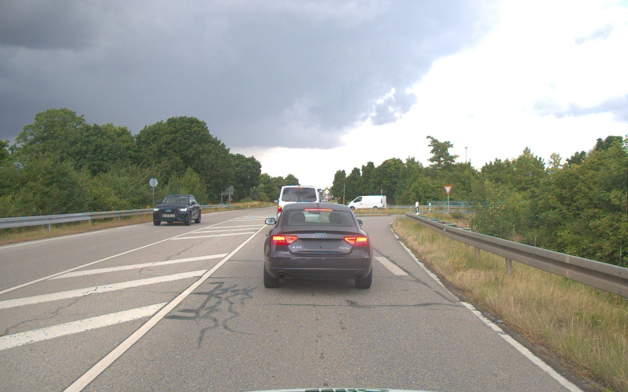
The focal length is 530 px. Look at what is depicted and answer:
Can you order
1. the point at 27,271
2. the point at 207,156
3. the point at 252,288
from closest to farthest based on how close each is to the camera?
the point at 252,288 < the point at 27,271 < the point at 207,156

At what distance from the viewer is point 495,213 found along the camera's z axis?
37.9m

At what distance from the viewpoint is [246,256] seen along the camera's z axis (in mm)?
13554

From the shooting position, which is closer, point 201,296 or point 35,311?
point 35,311

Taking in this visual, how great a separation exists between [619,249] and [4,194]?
85.1ft

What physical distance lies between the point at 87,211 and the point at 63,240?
10.6m

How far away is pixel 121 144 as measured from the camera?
64.4 m

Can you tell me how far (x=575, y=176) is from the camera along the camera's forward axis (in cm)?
3002

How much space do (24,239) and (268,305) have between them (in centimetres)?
1301

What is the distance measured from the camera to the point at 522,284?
27.6 ft

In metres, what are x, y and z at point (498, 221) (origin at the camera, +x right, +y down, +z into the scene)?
(12.54, 1.93, 36.87)

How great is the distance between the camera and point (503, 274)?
934 cm

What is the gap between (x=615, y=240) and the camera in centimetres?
2234

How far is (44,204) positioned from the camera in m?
23.5

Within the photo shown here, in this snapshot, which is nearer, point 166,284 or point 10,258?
point 166,284

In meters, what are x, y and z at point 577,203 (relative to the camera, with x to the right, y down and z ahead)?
(13.42, 0.53, 27.46)

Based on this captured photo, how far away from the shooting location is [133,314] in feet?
22.2

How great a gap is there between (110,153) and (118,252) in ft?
172

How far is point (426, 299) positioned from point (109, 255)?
350 inches

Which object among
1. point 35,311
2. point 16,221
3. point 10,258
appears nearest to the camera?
point 35,311

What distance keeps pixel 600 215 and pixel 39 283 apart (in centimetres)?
2382

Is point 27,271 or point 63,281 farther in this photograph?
point 27,271

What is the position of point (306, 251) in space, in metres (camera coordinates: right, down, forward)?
(-0.19, 0.85, 8.01)
